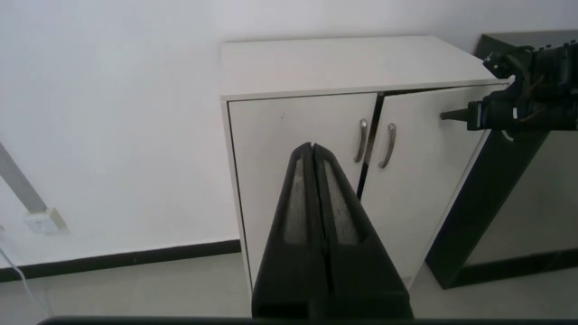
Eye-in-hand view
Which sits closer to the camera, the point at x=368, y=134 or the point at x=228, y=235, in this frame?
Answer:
The point at x=368, y=134
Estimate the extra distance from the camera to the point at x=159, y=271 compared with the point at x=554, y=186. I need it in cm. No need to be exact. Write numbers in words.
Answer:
Thirty-one centimetres
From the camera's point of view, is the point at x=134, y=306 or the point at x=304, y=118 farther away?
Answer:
The point at x=134, y=306
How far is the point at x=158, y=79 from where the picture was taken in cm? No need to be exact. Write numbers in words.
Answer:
Seventy-one centimetres
